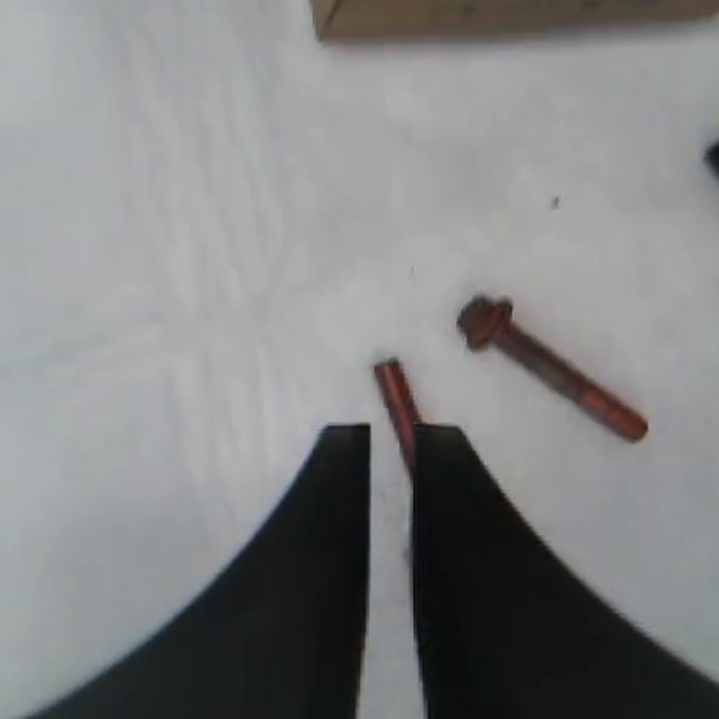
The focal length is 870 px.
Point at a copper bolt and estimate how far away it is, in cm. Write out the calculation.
Pixel: (484, 320)
Edge pixels: (463, 310), (637, 411)
Apparent size = sqrt((637 - 463)^2 + (411 - 310)^2) = 201 px
True size: about 7.0 cm
Distance = focal length * true size / apparent size = 870 * 7.0 / 201 = 30.3 cm
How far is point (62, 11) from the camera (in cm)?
28.1
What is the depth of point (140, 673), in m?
0.063
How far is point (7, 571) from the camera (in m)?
0.247
